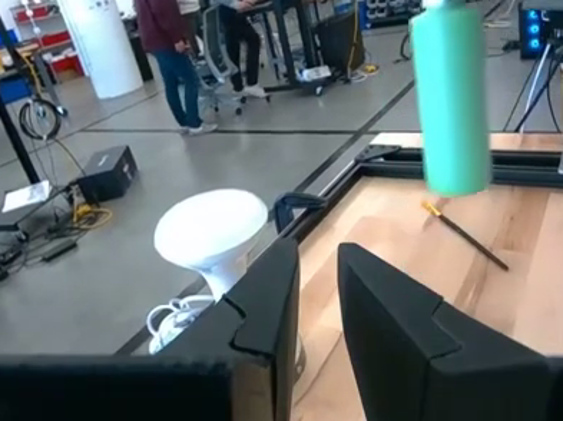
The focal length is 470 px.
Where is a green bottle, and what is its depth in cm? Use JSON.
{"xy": [447, 29], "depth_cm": 30.9}
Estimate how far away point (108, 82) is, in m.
5.50
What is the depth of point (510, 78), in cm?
341.8
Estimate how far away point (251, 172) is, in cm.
302.9
